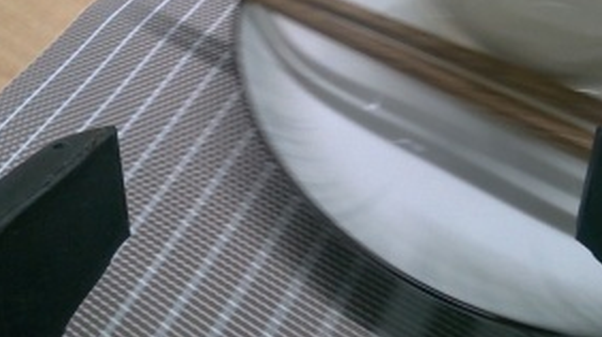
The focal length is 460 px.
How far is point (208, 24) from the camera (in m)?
0.18
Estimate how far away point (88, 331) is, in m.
0.12
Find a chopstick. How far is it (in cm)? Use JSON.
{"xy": [511, 90], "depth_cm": 12.5}
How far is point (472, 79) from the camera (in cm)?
12.7
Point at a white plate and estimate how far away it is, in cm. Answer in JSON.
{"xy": [451, 195], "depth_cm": 13.4}
